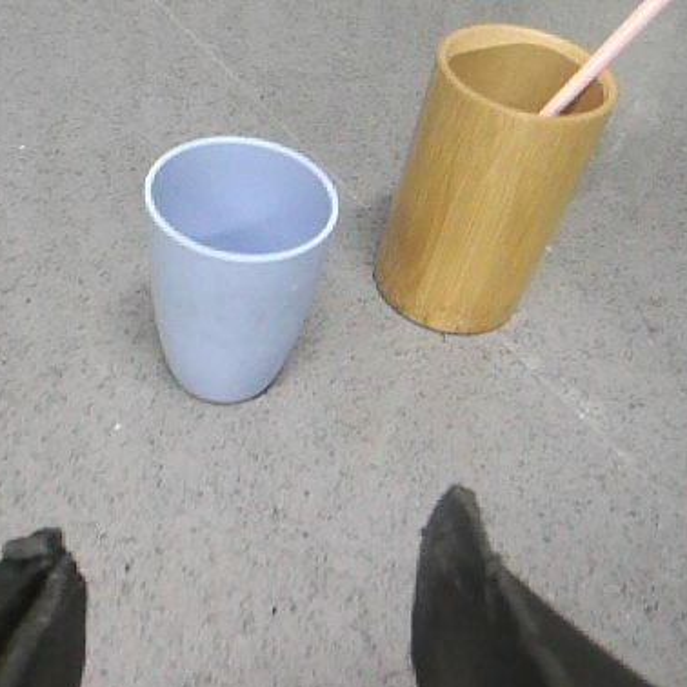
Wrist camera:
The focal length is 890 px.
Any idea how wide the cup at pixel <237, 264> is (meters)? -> 0.069 m.
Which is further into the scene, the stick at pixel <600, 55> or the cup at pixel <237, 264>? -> The stick.
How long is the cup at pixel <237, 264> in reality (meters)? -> 0.120 m.
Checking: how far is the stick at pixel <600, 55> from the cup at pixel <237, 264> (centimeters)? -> 20.2 cm.
